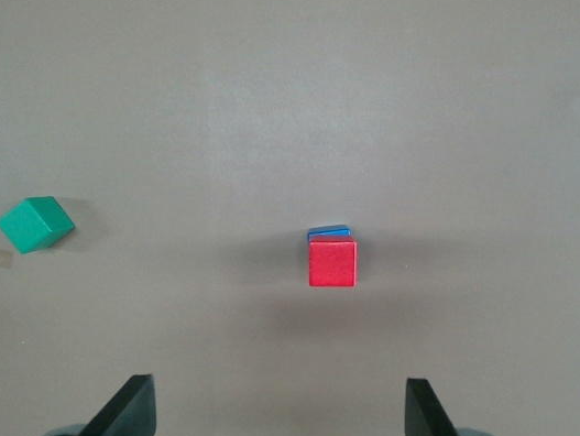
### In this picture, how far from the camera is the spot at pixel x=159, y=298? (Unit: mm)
From where the picture was taken, the spot at pixel x=159, y=298 is about 563 mm away.

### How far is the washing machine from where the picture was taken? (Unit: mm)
I can't see the washing machine here.

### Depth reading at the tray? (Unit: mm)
I can't see the tray here.

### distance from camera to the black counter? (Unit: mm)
I can't find the black counter in this picture.

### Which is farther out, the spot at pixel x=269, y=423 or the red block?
Of the spot at pixel x=269, y=423 and the red block, the camera is farther from the spot at pixel x=269, y=423.

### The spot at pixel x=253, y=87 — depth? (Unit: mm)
The spot at pixel x=253, y=87 has a depth from the camera of 526 mm.

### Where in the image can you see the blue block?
x=330, y=231

